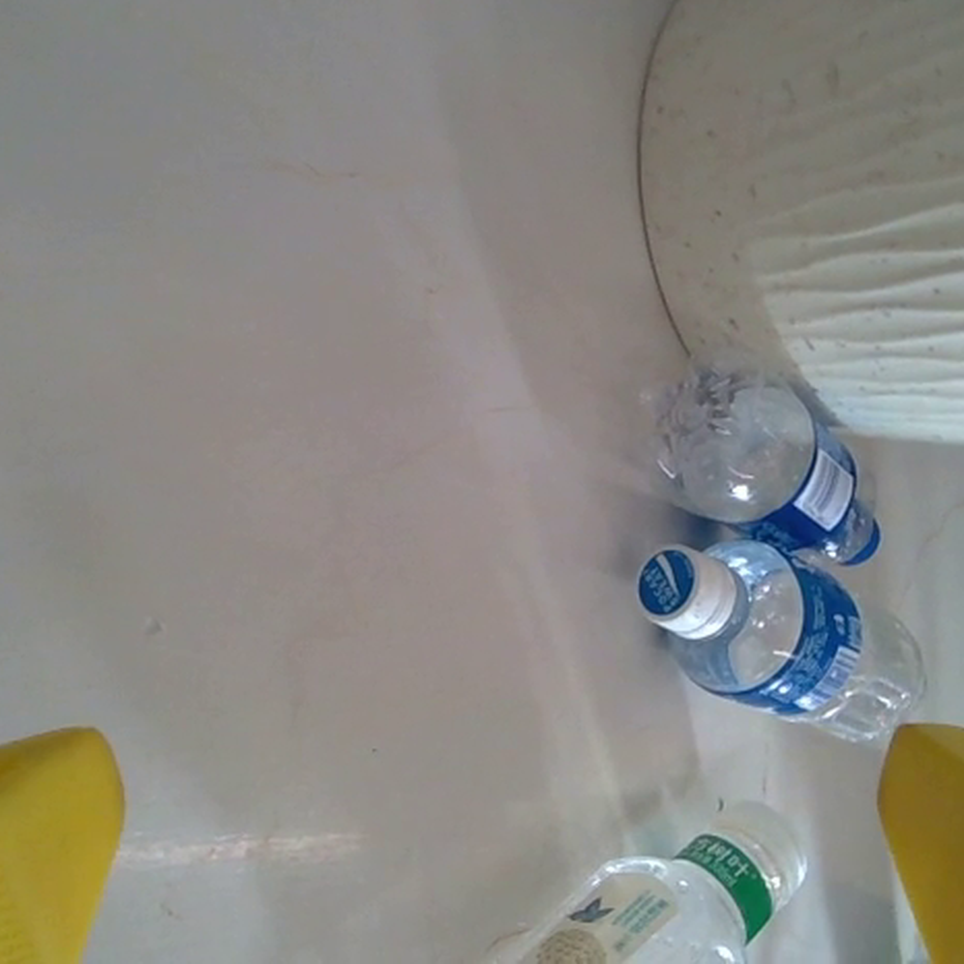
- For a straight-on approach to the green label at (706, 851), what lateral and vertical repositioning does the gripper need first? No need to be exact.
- Move 8 cm to the right and 20 cm down.
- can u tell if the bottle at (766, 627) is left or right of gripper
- right
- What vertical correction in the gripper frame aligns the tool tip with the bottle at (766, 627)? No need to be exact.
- The TCP, moving up or down in the gripper frame to center on the bottle at (766, 627), needs to go 11 cm down.
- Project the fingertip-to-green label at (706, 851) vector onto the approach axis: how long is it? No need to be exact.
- Still 15 cm.
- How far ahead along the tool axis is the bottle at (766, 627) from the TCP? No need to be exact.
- Estimated 17 cm.
